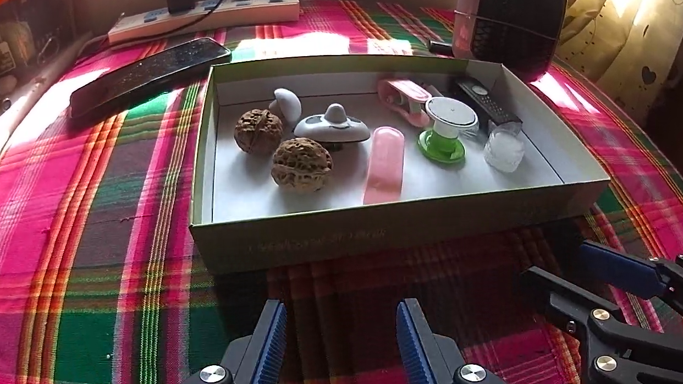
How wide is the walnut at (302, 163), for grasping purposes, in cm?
3.0 cm
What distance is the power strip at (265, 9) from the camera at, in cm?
35.3 cm
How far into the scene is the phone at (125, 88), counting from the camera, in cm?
23.5 cm
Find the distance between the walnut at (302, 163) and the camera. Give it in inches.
6.4 in
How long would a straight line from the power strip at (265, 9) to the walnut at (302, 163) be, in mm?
312 mm
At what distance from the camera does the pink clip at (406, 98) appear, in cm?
22.5 cm
